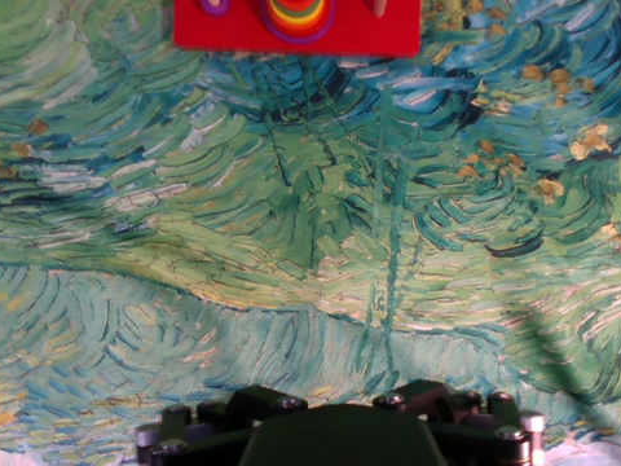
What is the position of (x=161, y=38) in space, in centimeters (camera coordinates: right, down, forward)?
(-11.1, -14.6, 44.8)

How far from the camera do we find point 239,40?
44.0 cm

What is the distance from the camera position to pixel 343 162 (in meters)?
0.447

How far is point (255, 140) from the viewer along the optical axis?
1.465 ft

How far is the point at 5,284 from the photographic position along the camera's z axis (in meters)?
0.452

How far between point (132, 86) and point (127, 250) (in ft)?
0.404

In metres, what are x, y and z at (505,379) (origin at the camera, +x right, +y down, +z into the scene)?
(0.150, 0.113, 0.443)

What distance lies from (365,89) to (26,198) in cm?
26.7

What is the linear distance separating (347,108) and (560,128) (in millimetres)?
165

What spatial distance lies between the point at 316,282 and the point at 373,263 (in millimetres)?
46

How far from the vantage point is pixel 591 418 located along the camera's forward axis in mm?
440

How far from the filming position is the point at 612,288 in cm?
44.0

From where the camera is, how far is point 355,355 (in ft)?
1.465

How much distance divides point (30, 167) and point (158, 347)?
164 mm

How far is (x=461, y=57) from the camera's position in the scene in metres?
0.443

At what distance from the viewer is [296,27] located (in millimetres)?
414

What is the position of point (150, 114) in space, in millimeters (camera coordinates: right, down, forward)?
(-120, -89, 450)

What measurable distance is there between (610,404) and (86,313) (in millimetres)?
406
